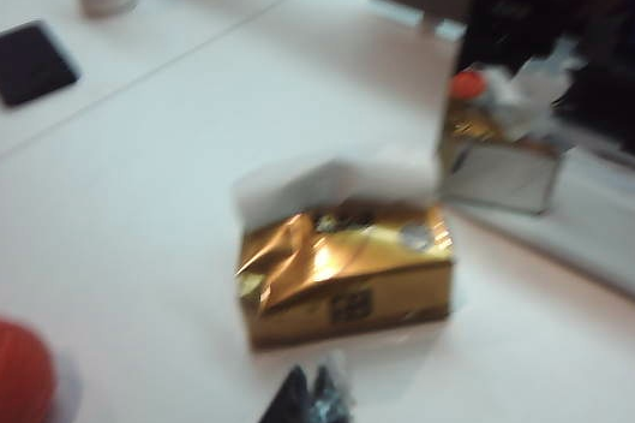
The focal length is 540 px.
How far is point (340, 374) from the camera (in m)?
0.34
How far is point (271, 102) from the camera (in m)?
0.53
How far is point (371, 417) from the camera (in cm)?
31.9
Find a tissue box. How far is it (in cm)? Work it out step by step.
Location: (351, 267)
Edge pixels: (238, 286), (451, 250)
Size in pixels = √((451 − 238)² + (286 − 250)²) = 216 px
True size ≈ 12.9 cm
Depth = focal length × true size ÷ size in pixels = 540 × 12.9 ÷ 216 = 32.2 cm
